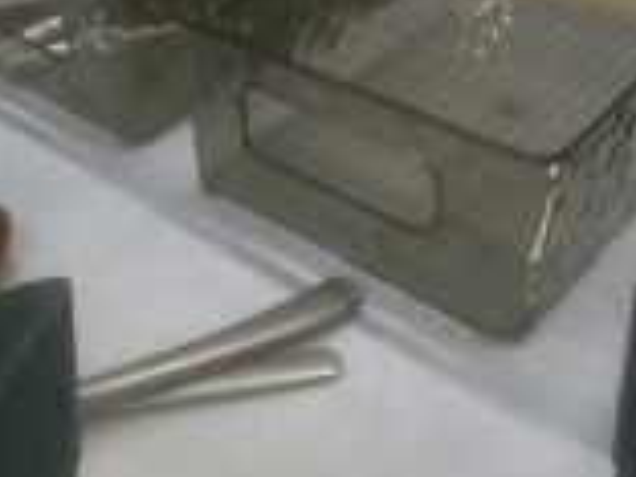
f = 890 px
What depth does the camera see the spot at pixel (x=95, y=103) at? Measure in centimeters. Leave out the unit. 39.0
I'm trying to tell which is farther from the camera, the spot at pixel (x=299, y=22) or the spot at pixel (x=393, y=311). spot at pixel (x=299, y=22)
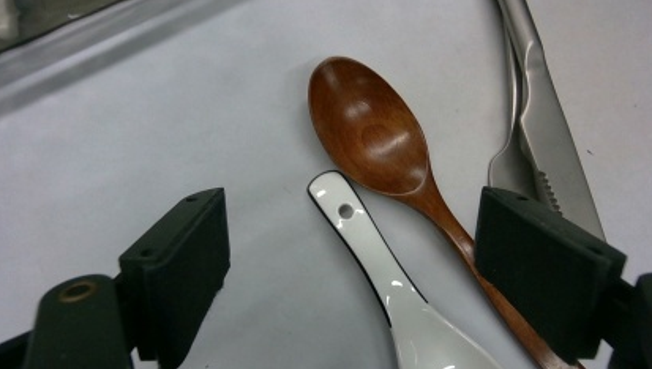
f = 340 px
What depth does the camera see the spot at pixel (x=139, y=286) at? Measure in centimeters. Leave out the unit. 6.2
